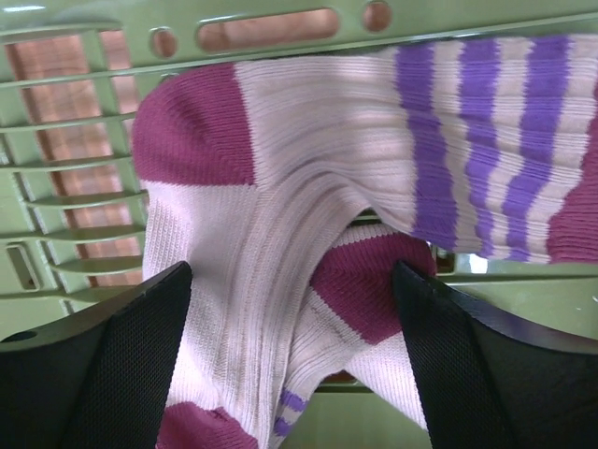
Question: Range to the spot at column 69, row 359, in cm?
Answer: 6.9

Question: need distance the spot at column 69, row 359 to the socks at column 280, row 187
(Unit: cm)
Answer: 8.4

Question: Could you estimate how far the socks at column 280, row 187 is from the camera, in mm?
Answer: 133

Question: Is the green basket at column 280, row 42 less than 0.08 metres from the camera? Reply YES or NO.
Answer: NO.

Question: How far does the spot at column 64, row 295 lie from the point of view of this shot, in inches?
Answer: 6.9

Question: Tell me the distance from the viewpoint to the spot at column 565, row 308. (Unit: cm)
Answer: 15.4

